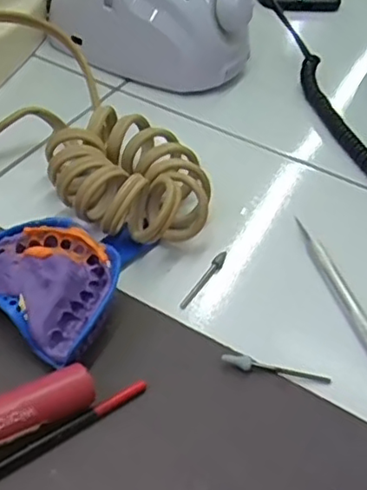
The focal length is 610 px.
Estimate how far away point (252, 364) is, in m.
0.261
